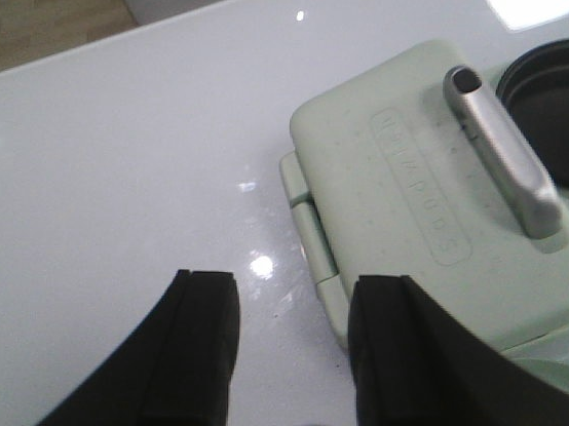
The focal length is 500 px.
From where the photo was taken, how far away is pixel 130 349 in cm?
8.6

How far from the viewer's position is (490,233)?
1.161 ft

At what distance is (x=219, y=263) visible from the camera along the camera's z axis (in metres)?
0.516

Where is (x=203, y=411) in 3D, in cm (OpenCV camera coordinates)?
(-1.2, 2.8, 7.5)

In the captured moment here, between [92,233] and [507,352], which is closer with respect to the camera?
[507,352]

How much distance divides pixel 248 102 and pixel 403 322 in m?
0.555

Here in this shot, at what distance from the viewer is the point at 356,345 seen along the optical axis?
10.1cm

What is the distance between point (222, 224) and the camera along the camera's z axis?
0.540m

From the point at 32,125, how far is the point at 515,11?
636 mm

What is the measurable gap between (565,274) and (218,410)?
1.029 ft

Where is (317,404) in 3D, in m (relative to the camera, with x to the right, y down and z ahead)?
(0.028, 0.160, 0.432)

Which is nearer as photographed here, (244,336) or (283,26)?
(244,336)

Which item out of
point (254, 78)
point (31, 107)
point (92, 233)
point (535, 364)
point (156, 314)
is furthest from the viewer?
point (31, 107)

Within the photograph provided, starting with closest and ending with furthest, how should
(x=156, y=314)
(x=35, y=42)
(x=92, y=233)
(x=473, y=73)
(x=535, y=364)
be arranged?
(x=156, y=314), (x=473, y=73), (x=535, y=364), (x=92, y=233), (x=35, y=42)

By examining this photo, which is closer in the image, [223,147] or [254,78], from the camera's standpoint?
[223,147]

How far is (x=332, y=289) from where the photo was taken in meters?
0.391

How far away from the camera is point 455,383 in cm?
7.5

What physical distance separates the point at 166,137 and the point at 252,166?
12.4 cm

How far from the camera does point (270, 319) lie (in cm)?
47.7

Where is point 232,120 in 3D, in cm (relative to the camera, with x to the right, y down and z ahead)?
(-6.4, -11.3, 61.3)

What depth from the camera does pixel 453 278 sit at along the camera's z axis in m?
0.352

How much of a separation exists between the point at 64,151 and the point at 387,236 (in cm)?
44.5
